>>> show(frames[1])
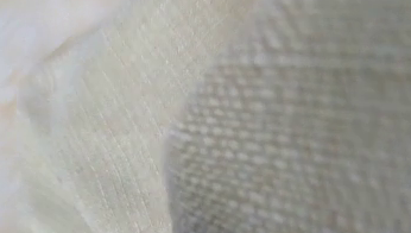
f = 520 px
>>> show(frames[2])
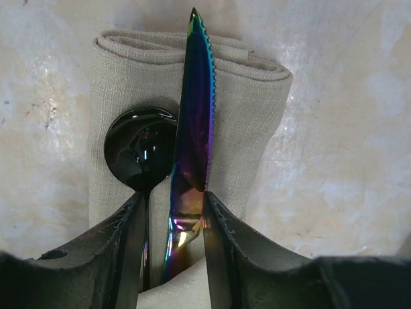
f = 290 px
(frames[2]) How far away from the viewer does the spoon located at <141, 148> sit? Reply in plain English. The camera is separated from the spoon located at <141, 148> by 0.136 meters.
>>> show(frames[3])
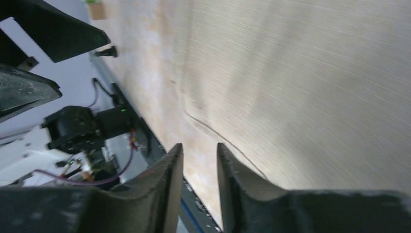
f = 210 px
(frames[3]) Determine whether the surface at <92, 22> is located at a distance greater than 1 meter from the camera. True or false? false
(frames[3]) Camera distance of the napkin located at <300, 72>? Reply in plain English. Measured from the camera, the napkin located at <300, 72> is 0.132 meters away.
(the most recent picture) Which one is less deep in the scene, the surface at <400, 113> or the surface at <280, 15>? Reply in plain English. Of the surface at <400, 113> and the surface at <280, 15>, the shallower in depth is the surface at <400, 113>.
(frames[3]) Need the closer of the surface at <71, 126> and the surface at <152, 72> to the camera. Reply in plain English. Between the surface at <71, 126> and the surface at <152, 72>, the lens is nearest to the surface at <152, 72>.
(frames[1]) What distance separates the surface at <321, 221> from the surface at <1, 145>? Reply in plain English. From the surface at <321, 221> to the surface at <1, 145> it is 0.255 meters.
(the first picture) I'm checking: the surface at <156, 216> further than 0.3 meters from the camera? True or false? false
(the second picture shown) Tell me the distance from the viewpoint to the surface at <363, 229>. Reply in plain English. The depth of the surface at <363, 229> is 0.184 meters.
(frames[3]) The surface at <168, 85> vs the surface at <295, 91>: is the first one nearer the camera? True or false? false
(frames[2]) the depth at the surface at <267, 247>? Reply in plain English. The range from the camera to the surface at <267, 247> is 0.081 meters.
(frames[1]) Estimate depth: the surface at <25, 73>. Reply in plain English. Looking through the camera, the surface at <25, 73> is about 0.266 meters away.
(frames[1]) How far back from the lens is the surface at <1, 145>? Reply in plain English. The distance from the camera to the surface at <1, 145> is 0.286 meters.
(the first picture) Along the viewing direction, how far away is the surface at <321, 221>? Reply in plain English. Seen from the camera, the surface at <321, 221> lies at a depth of 0.062 meters.
